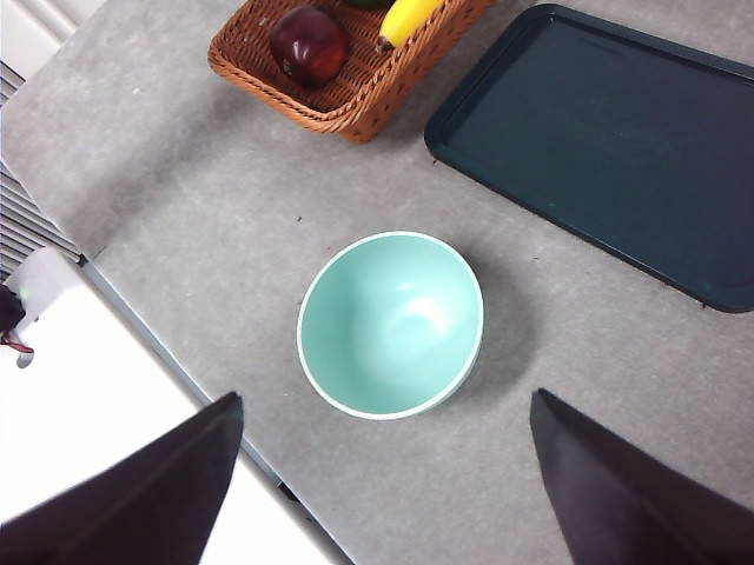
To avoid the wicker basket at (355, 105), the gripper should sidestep right.
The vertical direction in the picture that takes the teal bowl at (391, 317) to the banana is up.
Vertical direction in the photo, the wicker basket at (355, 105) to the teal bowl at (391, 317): down.
